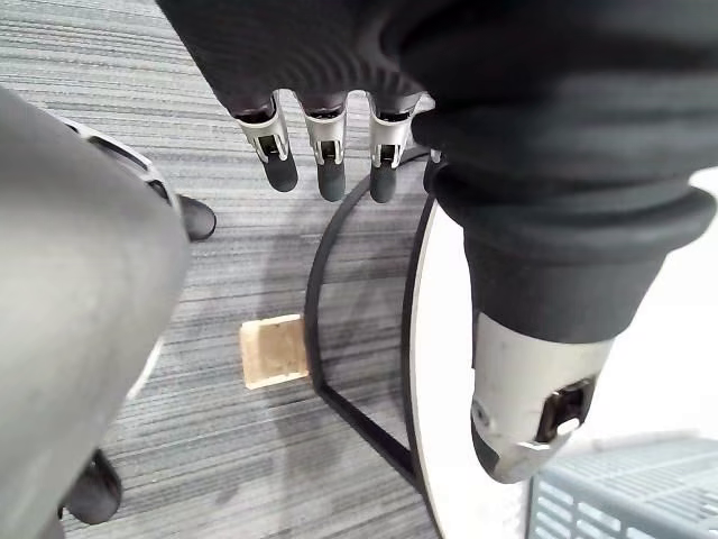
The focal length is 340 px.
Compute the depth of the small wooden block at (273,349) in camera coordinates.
I'd say 57.1 cm.

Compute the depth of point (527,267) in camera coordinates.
I'd say 6.1 cm.

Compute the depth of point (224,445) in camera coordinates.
I'd say 53.9 cm.

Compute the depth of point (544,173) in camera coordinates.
I'd say 5.0 cm.

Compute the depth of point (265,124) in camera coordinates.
I'd say 13.3 cm.

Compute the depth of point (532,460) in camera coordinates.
I'd say 8.6 cm.

